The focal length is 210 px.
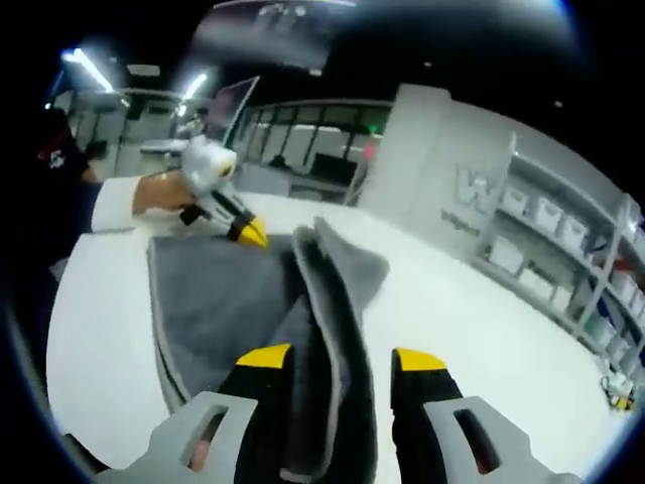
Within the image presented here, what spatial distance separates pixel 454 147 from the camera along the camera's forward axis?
7.111ft

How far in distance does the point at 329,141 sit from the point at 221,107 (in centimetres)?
374.2

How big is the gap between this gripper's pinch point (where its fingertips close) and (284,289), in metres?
0.131

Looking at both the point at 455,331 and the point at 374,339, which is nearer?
the point at 374,339

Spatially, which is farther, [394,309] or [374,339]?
[394,309]

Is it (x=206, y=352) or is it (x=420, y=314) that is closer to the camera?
(x=206, y=352)

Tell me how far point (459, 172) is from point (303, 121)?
361.9cm

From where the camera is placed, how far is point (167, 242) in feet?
0.732

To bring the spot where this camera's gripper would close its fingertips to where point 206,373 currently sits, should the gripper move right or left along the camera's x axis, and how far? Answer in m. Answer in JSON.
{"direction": "left", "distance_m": 0.104}

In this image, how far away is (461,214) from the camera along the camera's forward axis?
7.350 ft

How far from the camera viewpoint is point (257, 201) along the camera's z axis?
2.063 ft

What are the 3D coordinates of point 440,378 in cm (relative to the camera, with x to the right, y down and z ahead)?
(4.4, 5.3, 7.0)

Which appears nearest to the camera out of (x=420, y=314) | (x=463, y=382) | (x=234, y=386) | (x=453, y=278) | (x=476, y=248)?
(x=234, y=386)

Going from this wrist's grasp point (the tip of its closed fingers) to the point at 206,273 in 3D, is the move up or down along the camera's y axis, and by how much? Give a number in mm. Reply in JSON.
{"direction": "up", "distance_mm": 29}

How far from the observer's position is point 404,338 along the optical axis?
24.0 centimetres

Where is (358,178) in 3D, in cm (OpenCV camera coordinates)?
(28.6, -93.9, 269.1)

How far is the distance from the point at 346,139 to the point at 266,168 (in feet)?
6.662

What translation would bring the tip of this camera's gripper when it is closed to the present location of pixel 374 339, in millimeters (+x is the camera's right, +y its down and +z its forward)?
(31, 44, 95)

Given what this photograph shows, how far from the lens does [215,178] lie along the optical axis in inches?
10.04

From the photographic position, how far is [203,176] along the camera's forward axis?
24.3cm

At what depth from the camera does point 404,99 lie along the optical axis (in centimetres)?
226.4

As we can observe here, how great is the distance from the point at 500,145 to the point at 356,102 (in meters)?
2.679

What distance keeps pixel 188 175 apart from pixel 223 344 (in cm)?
23.6

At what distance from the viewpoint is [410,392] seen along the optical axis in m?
0.066

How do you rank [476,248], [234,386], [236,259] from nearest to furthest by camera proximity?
1. [234,386]
2. [236,259]
3. [476,248]

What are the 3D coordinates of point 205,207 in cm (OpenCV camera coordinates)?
(-19.1, -6.3, 26.5)

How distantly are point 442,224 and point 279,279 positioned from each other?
8.396 ft
